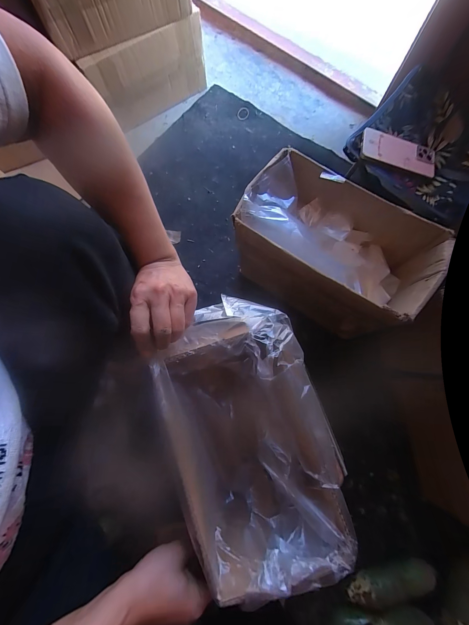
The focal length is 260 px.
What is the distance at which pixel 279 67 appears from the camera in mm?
802

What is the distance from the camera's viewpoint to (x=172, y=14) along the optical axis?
0.58 meters

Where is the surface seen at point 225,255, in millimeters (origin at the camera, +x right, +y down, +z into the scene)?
(-26, -157, 708)

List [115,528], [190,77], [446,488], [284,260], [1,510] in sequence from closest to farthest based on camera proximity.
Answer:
[1,510]
[115,528]
[284,260]
[446,488]
[190,77]

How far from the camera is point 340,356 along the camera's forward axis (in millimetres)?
652

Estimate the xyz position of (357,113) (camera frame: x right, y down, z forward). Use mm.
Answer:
(365, -590, 764)

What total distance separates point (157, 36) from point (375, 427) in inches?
41.28

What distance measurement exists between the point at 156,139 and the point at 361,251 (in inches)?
27.45

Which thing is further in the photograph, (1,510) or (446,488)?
(446,488)

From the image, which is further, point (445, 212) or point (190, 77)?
point (190, 77)

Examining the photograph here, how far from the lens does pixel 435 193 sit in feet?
1.69

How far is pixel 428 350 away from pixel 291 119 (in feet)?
2.47

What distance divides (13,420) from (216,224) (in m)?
0.63

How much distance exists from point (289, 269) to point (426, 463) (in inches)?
20.16

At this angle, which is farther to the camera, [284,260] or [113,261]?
[284,260]

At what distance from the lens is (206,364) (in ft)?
1.03

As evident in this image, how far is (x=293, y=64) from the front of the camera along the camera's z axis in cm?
79.0

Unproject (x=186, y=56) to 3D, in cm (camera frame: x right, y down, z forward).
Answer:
(-12.7, -67.5, 67.9)

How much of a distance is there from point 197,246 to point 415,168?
1.688 feet

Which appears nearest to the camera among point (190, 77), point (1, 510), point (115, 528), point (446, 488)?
point (1, 510)

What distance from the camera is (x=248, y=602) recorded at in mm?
243

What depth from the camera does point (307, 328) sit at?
687mm

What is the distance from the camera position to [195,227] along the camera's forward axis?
2.367 feet
